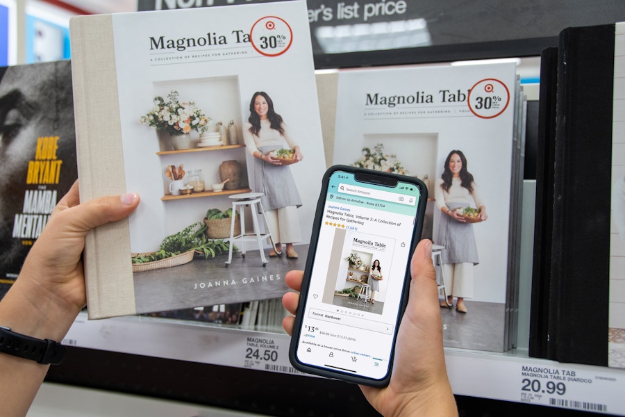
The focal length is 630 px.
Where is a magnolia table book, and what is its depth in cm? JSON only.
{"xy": [431, 153], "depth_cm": 53.6}
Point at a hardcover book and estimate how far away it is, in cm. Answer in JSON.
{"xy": [588, 199], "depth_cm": 46.0}
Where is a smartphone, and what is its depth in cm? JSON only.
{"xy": [357, 274], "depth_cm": 49.0}
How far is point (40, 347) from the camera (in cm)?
53.0
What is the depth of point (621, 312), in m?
0.453
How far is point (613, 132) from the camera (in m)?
0.455
